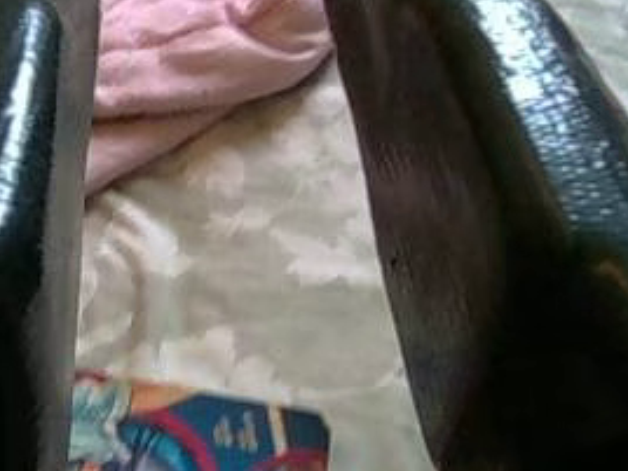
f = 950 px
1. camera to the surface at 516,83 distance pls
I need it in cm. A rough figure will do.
7
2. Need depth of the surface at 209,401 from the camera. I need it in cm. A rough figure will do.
40
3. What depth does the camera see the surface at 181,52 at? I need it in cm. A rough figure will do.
50
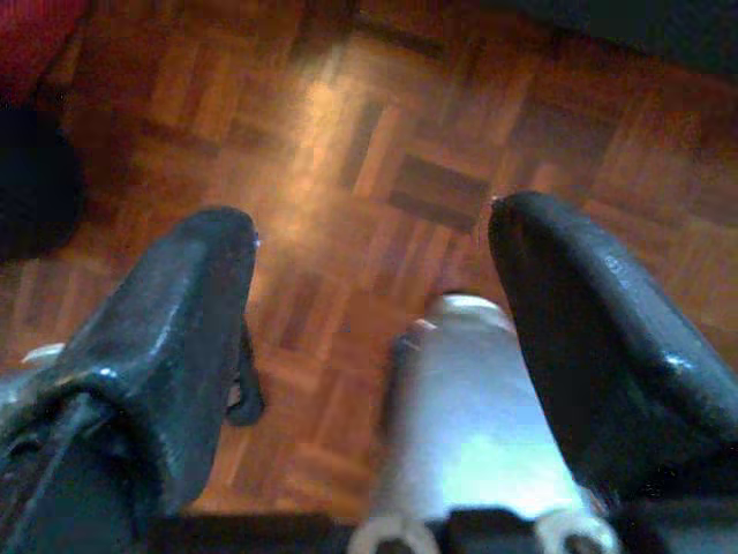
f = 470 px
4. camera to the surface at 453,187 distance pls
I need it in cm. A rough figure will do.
64
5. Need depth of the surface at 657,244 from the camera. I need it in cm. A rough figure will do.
63
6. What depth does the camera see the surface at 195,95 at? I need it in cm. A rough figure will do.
65
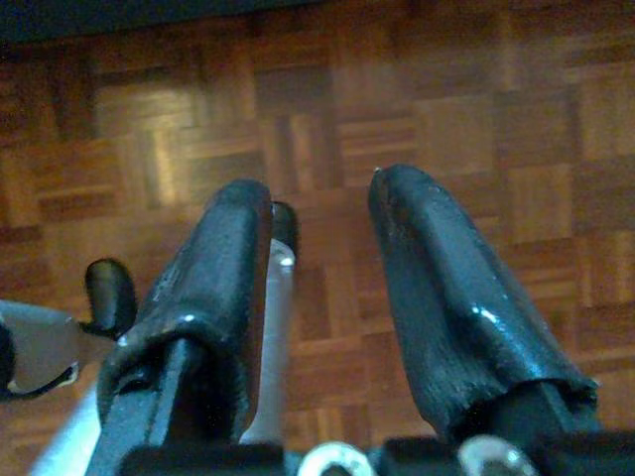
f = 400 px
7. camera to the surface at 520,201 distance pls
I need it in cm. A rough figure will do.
69
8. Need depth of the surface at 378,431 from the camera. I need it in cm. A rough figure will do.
75
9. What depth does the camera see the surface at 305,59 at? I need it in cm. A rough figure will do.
63
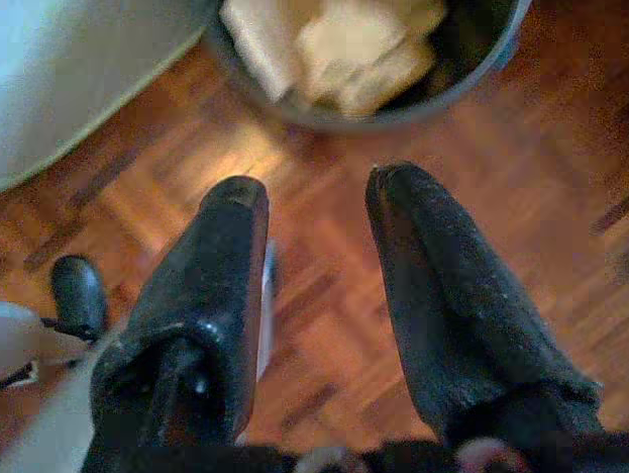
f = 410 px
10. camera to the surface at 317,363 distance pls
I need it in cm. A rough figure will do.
62
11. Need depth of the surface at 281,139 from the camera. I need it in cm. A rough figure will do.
59
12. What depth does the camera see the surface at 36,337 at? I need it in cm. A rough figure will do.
42
